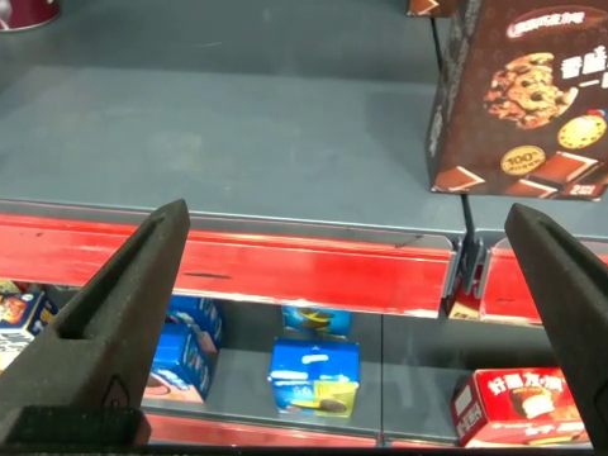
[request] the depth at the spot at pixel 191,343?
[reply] The z-distance from the camera to the spot at pixel 191,343 is 20.7 in.
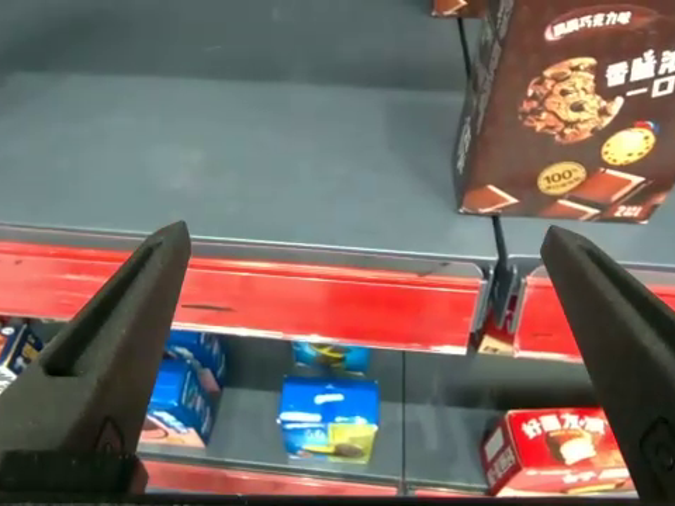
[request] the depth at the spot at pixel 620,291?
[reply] The z-distance from the camera to the spot at pixel 620,291 is 3.8 in.
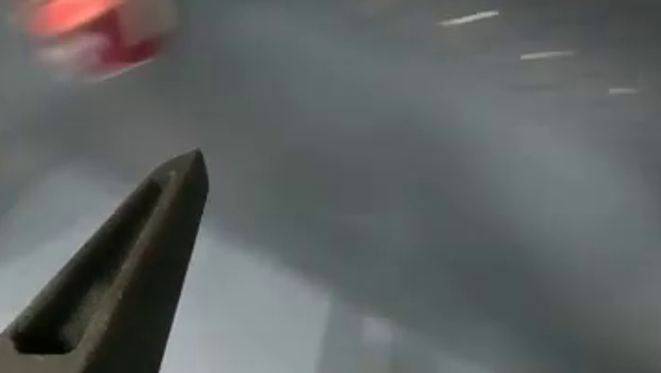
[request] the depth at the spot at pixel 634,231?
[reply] The z-distance from the camera to the spot at pixel 634,231 is 12.7 in.
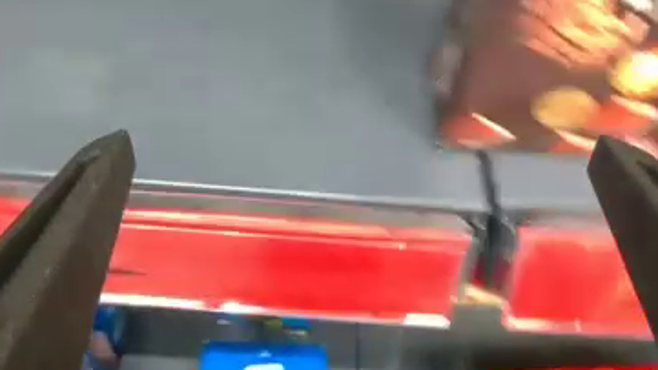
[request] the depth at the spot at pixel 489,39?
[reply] The z-distance from the camera to the spot at pixel 489,39 is 7.4 in.
